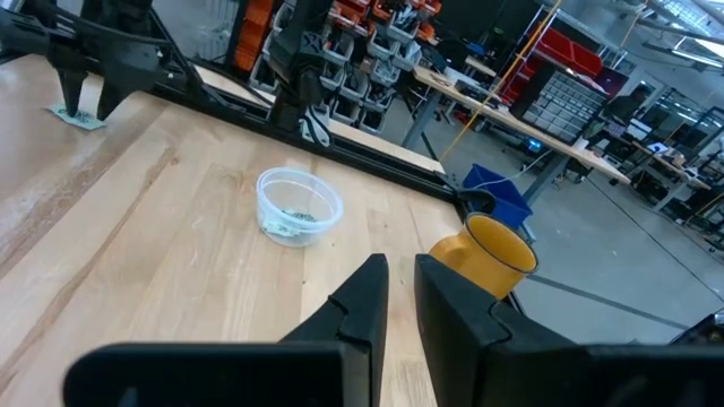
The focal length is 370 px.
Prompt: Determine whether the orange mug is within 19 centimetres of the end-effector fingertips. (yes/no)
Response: no

